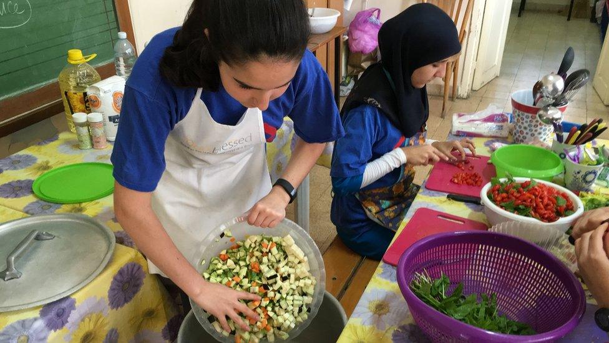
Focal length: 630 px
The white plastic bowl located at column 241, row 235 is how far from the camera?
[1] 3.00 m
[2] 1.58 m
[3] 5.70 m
[2] 1.58 m
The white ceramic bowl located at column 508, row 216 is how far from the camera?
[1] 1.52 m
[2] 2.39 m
[1] 1.52 m
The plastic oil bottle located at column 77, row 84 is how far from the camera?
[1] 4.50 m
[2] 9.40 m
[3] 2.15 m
[3] 2.15 m
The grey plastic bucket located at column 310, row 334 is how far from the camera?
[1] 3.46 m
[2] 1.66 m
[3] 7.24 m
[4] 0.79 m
[2] 1.66 m
